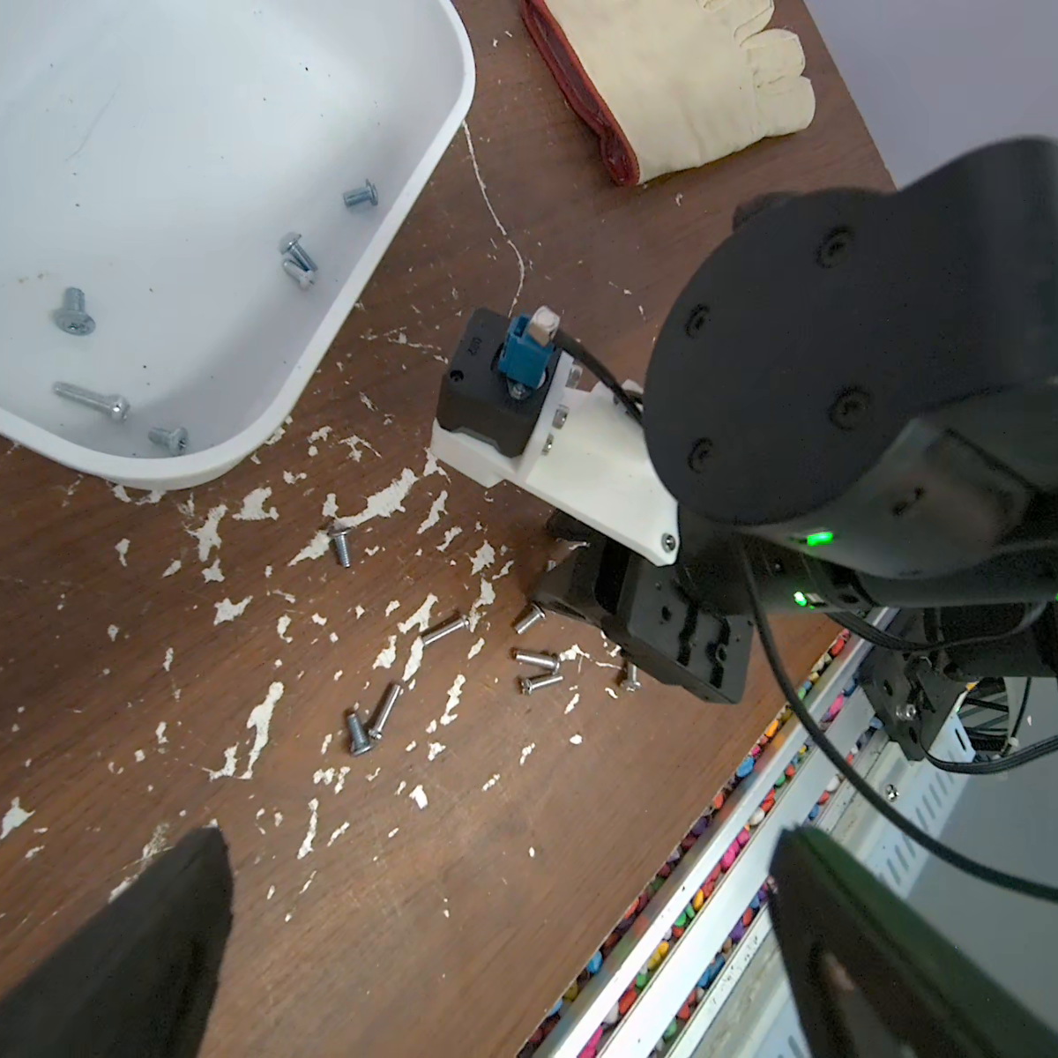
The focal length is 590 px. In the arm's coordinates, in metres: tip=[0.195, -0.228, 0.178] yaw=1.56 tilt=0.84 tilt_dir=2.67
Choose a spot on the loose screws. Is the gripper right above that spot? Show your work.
Loose screws: at (360, 740)
Where the gripper would land: (313, 758)
Gap right in the image ≈ 0.017 m
Gap up in the image ≈ 0.007 m
Image right, in the arm's axes = (cos(yaw), sin(yaw)) = (cos(1.56), sin(1.56)) = (0.011, 1.000)
Image up, in the arm's axes = (-sin(yaw), cos(yaw)) = (-1.000, 0.011)
Move = gap right × image right + gap up × image up = 0.017 × (0.011, 1.000) + 0.007 × (-1.000, 0.011) = (-0.007, 0.017) m
Target = tip + move = (0.195, -0.228) + (-0.007, 0.017) = (0.188, -0.211) m
Distance to move = √((-0.007)² + 0.017²) = 0.018 m
Lined up (within 0.02 m)? 0.018 < 0.02, so yes
